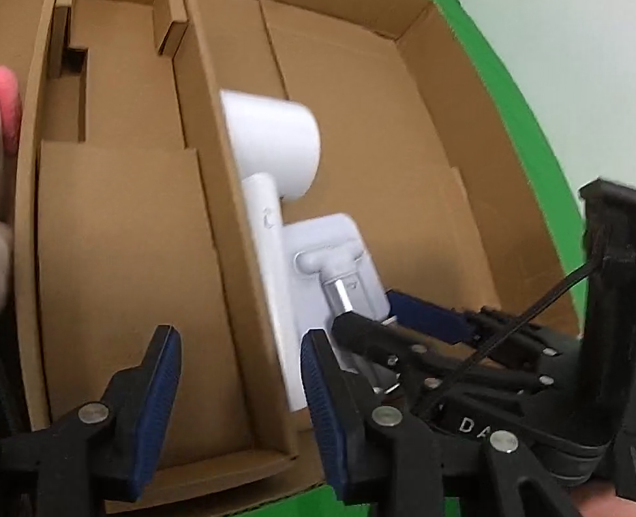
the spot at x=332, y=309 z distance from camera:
202 millimeters.
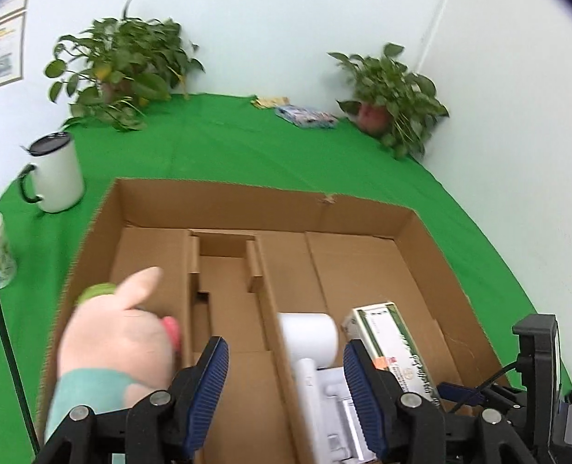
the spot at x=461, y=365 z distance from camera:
295 millimeters.
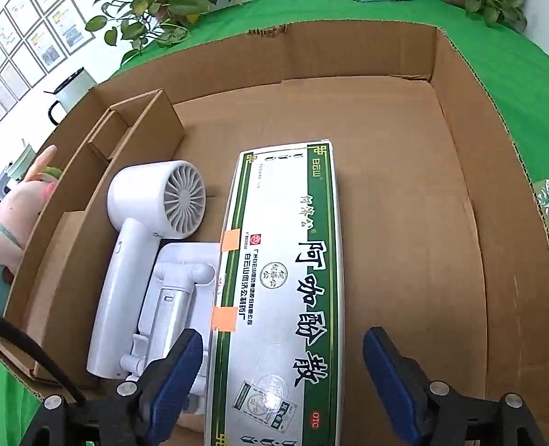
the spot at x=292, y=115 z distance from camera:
255 millimeters.
